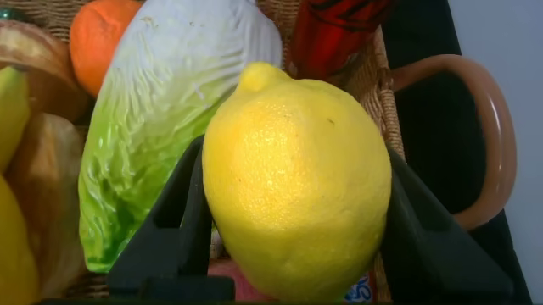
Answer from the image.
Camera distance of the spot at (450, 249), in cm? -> 7.9 centimetres.
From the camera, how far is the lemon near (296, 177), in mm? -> 77 millimetres.
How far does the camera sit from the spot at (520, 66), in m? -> 0.293 metres.
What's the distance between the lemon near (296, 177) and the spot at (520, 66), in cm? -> 35.5 centimetres.
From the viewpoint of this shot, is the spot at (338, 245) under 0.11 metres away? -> Yes.
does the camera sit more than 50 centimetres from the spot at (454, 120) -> No.
